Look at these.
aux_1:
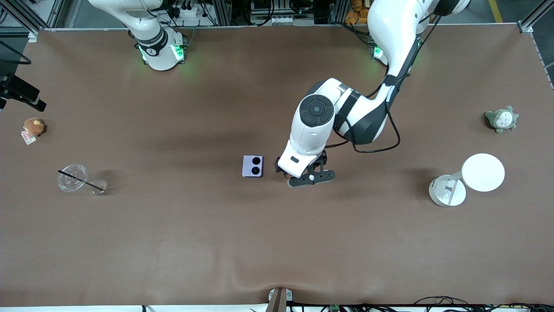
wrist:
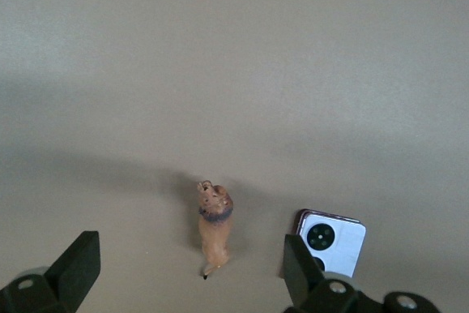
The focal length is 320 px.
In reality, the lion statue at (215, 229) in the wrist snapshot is 3 cm wide.
